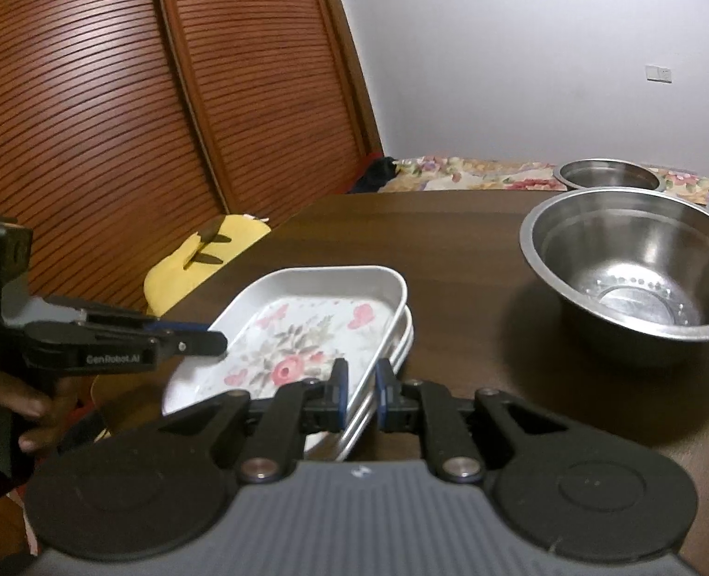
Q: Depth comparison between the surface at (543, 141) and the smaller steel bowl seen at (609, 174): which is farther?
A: The surface at (543, 141).
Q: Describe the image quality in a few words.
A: Slightly soft and grainy, indoor lighting.
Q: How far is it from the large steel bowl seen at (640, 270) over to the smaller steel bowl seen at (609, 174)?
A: About 175 mm.
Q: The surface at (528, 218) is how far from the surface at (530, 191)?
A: About 223 mm.
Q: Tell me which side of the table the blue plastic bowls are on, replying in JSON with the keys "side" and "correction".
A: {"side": "right", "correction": "The bowls are shiny metal, not blue plastic."}
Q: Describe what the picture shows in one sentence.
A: Black grippers reach toward a tilted stack of white floral plates on a dark wooden table, with two metal bowls to the right and a slatted wooden door behind.
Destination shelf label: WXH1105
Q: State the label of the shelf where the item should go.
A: WXH1105
